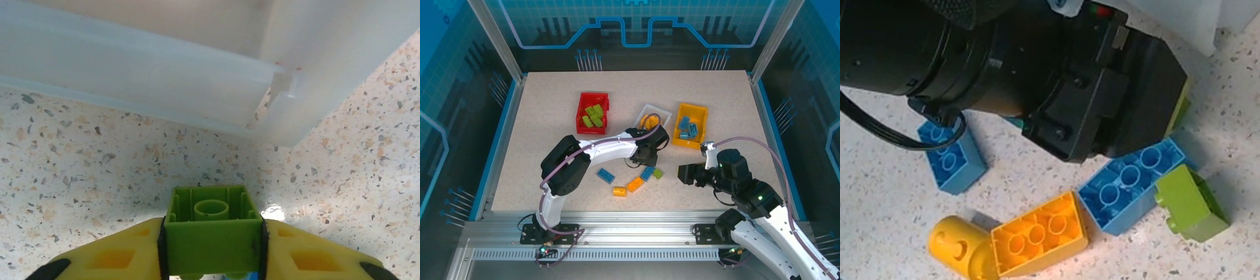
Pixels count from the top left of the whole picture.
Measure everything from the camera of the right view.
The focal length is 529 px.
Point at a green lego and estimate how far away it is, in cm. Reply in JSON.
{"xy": [1191, 202], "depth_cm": 26.6}
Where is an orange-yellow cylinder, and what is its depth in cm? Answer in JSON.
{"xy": [957, 249], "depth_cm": 33.6}
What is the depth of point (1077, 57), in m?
0.21
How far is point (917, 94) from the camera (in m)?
0.19
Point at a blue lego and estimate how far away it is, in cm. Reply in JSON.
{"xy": [1133, 186], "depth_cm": 29.7}
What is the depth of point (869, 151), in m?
0.48
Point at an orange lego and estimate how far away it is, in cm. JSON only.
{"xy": [1039, 232], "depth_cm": 32.9}
